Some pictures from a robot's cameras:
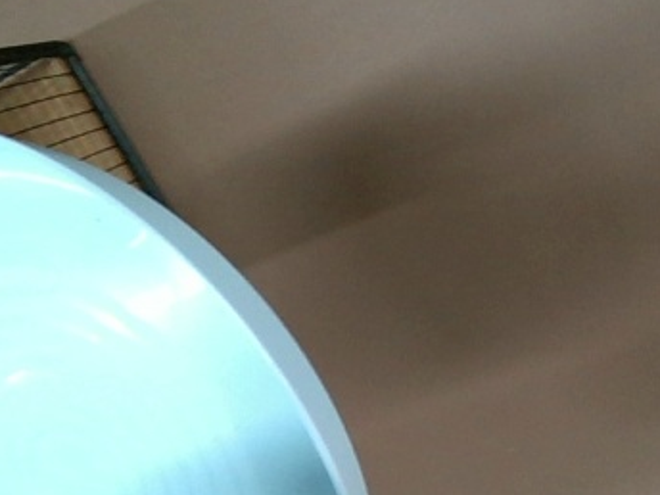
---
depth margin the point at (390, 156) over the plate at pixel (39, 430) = 299 millimetres
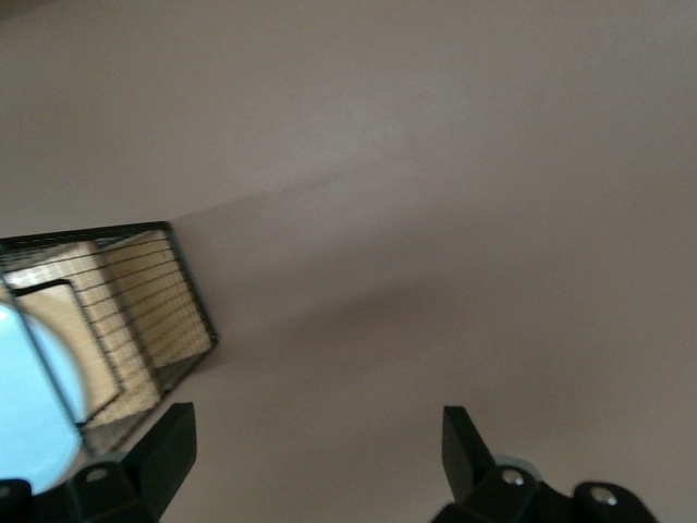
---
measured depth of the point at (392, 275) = 498 millimetres
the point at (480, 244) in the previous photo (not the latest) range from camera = 493 millimetres
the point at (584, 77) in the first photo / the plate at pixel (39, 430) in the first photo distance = 368 millimetres
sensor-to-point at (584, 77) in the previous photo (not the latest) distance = 441 millimetres
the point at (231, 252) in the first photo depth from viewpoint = 541 millimetres
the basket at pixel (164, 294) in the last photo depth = 443 millimetres
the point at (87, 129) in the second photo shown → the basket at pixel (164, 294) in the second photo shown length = 215 millimetres
